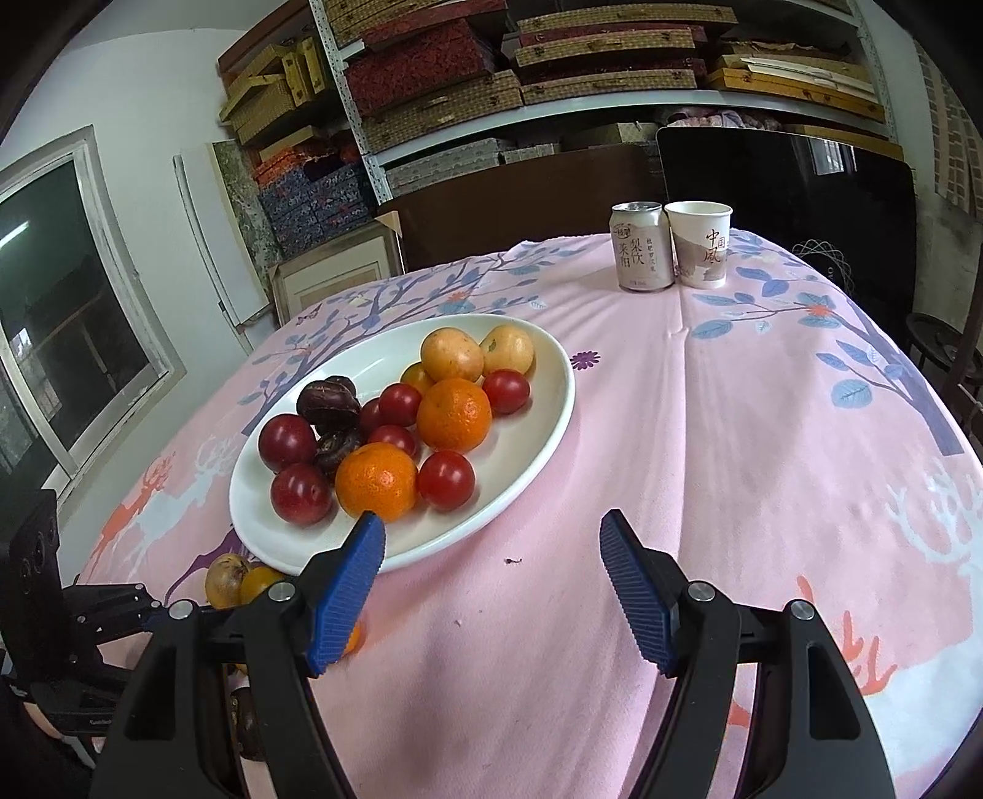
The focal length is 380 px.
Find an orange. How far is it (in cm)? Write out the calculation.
Location: (455, 412)
Edges: (418, 410), (491, 418)
Apparent size = √((491 - 418)² + (418 - 410)²) = 73 px
Real size ≈ 4.3 cm
Distance = focal length · real size / apparent size = 380 · 4.3 / 73 = 22.4 cm
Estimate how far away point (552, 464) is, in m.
0.21
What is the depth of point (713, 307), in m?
0.29
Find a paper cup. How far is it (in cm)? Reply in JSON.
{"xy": [698, 223], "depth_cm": 28.7}
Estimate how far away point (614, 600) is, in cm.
14.1
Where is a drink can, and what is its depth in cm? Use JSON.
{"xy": [639, 225], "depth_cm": 31.8}
